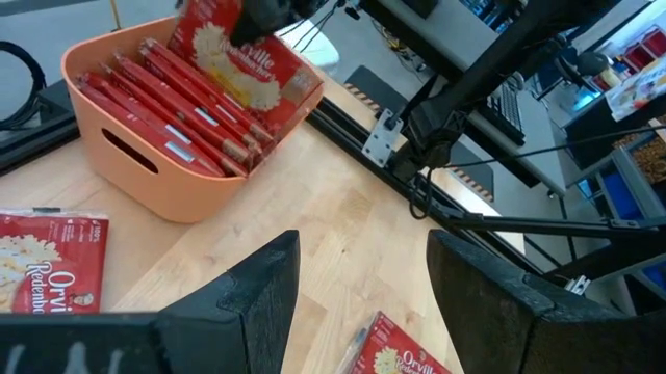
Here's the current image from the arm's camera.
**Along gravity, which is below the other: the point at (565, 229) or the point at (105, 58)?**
The point at (105, 58) is lower.

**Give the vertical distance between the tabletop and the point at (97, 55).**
Its height is 10.8 centimetres.

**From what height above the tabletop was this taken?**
The camera is at 36.3 centimetres.

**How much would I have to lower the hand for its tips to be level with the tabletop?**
The drop is 28.4 centimetres.

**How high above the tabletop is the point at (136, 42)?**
Its height is 10.8 centimetres.

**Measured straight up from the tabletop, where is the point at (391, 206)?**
Its height is 0.0 centimetres.

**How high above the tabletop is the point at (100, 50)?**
Its height is 11.0 centimetres.

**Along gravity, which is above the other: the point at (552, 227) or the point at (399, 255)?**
It's the point at (552, 227).

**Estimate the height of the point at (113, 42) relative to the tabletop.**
It's 11.3 centimetres up.

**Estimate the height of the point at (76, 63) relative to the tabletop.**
Its height is 10.9 centimetres.

